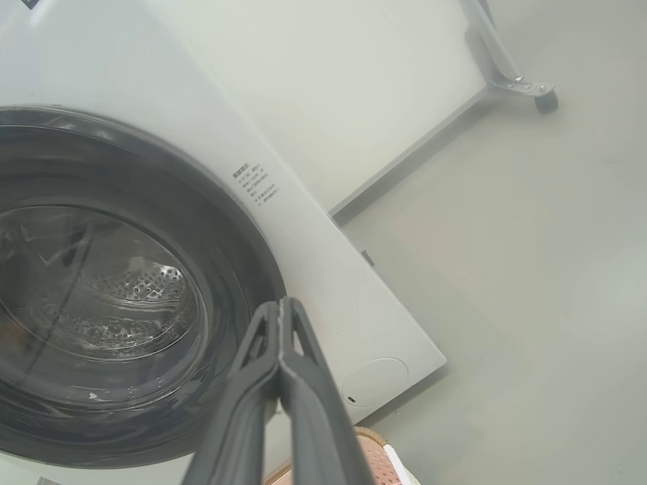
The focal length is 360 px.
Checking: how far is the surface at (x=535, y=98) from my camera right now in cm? 92.3
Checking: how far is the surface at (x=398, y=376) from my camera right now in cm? 56.4
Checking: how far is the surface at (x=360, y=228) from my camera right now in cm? 110.3
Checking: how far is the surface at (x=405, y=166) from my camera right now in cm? 111.2
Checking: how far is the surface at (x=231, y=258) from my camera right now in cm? 36.4
